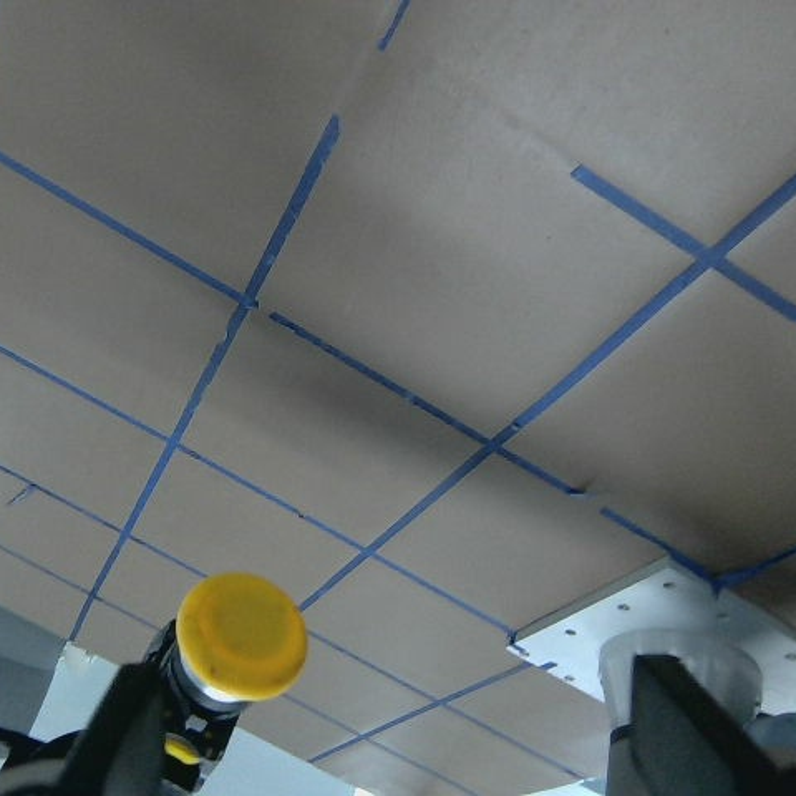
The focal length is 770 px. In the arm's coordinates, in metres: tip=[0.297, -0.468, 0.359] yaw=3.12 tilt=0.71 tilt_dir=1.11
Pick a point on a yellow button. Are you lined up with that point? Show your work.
Yellow button: at (241, 629)
Spot straight below the gripper: (581, 62)
Offset right in the image ≈ -0.072 m
Offset up in the image ≈ -0.106 m
Image right, in the arm's axes = (cos(yaw), sin(yaw)) = (cos(3.12), sin(3.12)) = (-1.000, 0.022)
Image up, in the arm's axes = (-sin(yaw), cos(yaw)) = (-0.022, -1.000)
Move = offset right × image right + offset up × image up = -0.072 × (-1.000, 0.022) + (-0.106) × (-0.022, -1.000) = (0.074, 0.104) m
Target = tip + move = (0.297, -0.468) + (0.074, 0.104) = (0.371, -0.364) m
Length of the move = √(0.074² + 0.104²) = 0.128 m
Lined up (within 0.02 m)? 0.128 ≥ 0.02, so no
